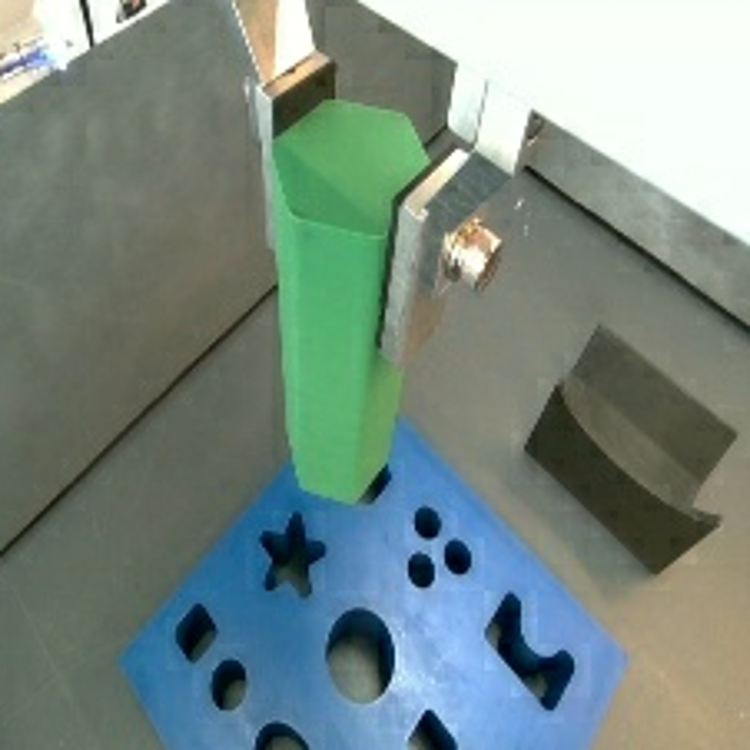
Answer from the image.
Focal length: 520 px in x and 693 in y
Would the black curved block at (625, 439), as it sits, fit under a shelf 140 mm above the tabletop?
Yep.

